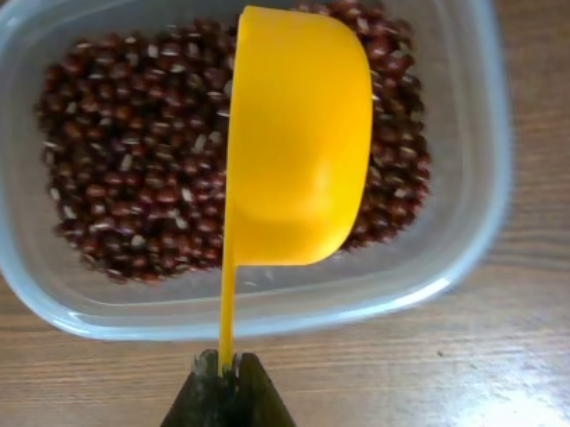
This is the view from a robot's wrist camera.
Determine the axial distance between the fingertips and the yellow scoop at (302, 85). Answer: 2.9 cm.
How far do the fingertips need to slide left or right to match up with the yellow scoop at (302, 85)? Answer: Right: 1.5 cm.
In the wrist camera image, does the gripper need to move up or down to point straight at the yellow scoop at (302, 85)? Answer: Up.
